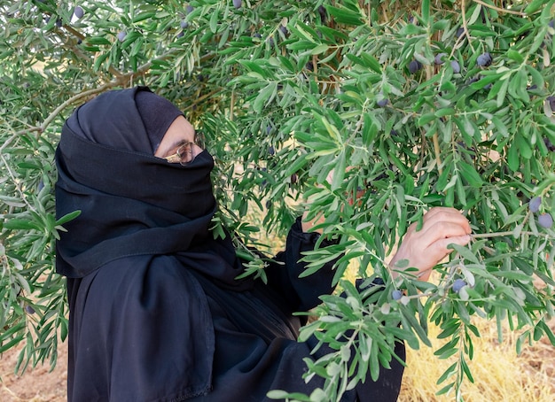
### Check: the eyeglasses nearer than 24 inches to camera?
No

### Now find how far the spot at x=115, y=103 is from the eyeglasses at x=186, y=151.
About 5.0 inches

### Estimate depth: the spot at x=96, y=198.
About 46.1 inches

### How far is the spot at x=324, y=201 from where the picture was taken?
About 38.0 inches

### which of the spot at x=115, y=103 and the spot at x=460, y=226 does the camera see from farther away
The spot at x=115, y=103

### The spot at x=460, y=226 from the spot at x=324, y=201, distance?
About 6.1 inches

